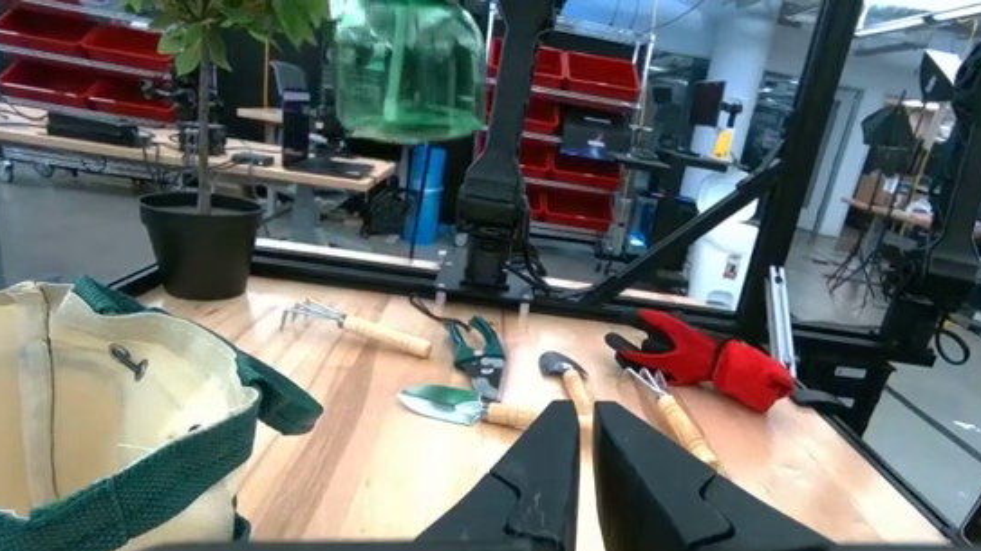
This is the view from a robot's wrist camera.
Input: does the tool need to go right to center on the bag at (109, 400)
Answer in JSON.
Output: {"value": false}
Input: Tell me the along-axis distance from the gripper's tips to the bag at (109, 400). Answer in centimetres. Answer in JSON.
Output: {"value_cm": 13.7}
